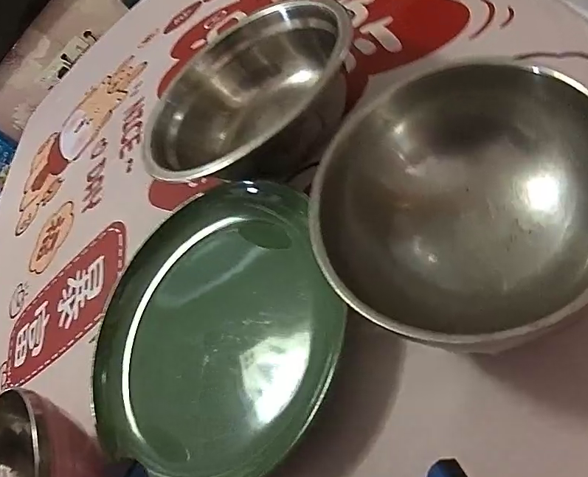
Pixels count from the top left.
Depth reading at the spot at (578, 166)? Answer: around 129 mm
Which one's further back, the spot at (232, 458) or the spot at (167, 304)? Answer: the spot at (167, 304)
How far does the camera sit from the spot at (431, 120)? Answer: around 162 mm
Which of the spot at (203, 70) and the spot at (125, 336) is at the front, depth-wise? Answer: the spot at (125, 336)
